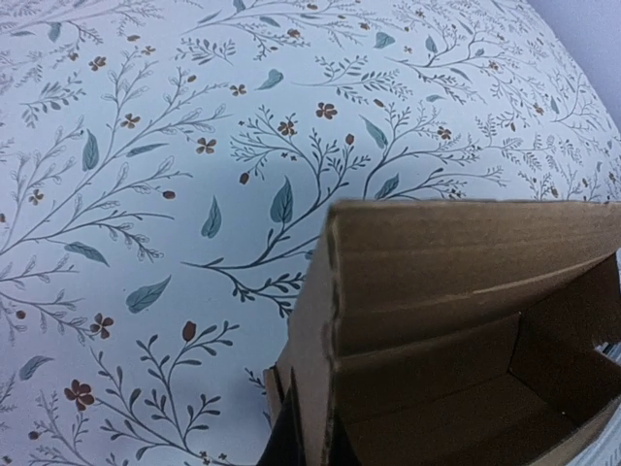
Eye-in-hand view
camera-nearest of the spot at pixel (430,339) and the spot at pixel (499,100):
the spot at pixel (430,339)
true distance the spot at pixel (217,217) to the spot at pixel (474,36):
37.9 cm
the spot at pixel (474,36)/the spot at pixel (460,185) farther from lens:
the spot at pixel (474,36)
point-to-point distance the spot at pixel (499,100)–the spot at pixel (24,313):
45.2 cm
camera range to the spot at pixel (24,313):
15.1 cm
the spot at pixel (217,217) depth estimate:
19.7 cm
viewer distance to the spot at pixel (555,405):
15.7 cm
